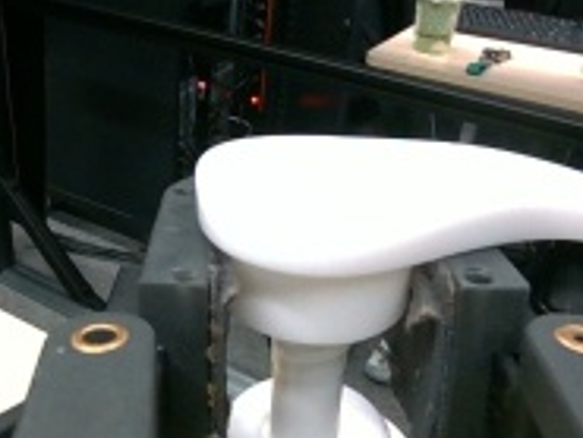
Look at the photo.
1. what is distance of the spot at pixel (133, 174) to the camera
1776 mm
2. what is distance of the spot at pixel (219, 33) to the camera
1157 mm
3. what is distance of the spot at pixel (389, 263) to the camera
83 mm
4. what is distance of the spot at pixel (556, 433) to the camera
65 mm
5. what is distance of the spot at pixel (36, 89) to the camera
1592 mm
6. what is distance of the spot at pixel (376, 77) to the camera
1051 mm
